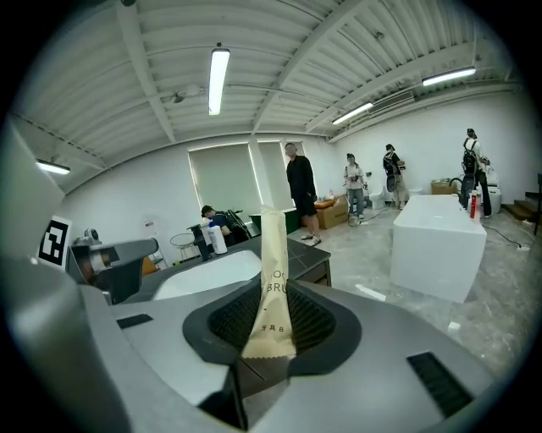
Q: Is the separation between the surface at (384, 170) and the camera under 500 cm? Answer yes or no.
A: yes
